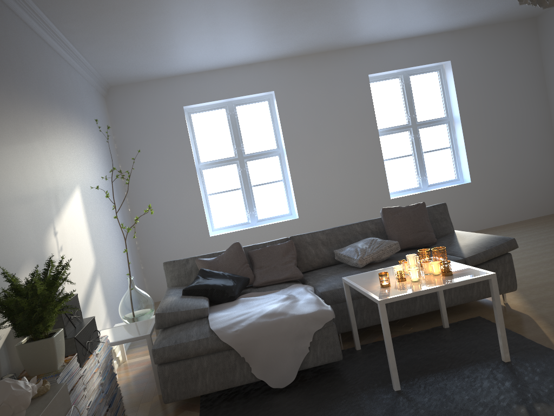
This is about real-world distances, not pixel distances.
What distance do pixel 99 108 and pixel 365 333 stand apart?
3.99 m

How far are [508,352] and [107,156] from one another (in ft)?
14.7

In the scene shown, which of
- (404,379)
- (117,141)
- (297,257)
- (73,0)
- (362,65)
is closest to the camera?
(404,379)

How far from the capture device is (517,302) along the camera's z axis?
3557 mm

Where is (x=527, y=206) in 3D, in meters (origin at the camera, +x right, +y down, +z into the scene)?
(3.59, -0.14, 6.88)

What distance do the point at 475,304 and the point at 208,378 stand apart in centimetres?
216

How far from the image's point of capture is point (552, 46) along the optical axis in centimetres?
659

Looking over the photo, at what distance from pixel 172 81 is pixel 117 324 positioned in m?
3.38

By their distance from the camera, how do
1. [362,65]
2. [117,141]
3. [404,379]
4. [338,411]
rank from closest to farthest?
[338,411] → [404,379] → [117,141] → [362,65]

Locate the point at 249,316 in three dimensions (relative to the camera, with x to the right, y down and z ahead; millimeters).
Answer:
(-167, 615, 2940)

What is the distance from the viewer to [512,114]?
268 inches

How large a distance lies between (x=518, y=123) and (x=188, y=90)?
15.2ft

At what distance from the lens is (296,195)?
6.42 meters

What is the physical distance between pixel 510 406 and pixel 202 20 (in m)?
3.85

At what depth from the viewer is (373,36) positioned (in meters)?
6.05

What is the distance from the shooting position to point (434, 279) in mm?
2720

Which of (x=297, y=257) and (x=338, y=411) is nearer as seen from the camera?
(x=338, y=411)

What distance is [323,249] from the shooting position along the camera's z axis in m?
4.11

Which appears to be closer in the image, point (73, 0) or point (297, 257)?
point (73, 0)

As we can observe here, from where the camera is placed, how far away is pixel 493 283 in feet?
8.55

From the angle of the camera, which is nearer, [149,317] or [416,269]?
[416,269]

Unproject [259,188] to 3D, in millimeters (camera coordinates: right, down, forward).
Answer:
(-242, -369, 6598)

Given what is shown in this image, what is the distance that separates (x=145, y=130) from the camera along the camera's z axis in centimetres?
611
